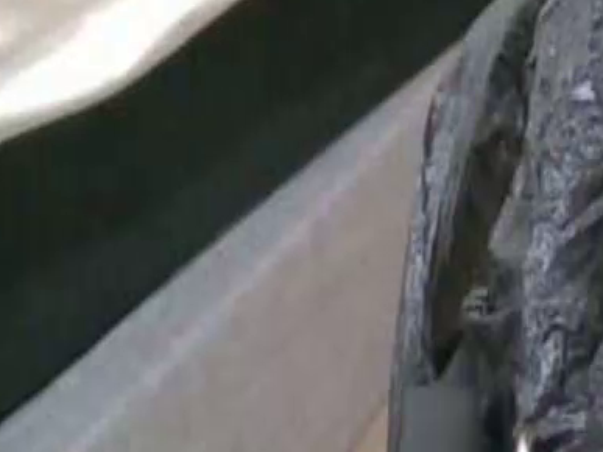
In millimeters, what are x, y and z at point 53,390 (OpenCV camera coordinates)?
(-137, 71, 455)

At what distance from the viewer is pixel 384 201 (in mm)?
611

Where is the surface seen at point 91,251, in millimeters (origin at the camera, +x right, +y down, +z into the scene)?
(-116, 13, 459)

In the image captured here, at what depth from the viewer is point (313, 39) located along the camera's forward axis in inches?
21.43

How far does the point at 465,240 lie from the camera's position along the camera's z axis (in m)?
0.131

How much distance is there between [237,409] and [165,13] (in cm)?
20.3

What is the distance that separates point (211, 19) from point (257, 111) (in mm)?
89

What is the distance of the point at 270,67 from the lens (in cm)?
52.2

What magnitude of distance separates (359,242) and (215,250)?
0.125m

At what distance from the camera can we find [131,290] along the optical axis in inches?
19.04

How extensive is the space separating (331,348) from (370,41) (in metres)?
0.175

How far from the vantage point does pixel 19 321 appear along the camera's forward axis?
438 millimetres

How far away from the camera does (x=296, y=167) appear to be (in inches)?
22.05

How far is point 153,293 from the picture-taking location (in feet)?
1.624

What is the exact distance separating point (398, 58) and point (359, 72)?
47mm

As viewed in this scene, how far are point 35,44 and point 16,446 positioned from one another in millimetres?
168

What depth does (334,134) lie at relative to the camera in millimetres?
579

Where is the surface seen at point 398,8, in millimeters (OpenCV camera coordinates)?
(76, -125, 603)
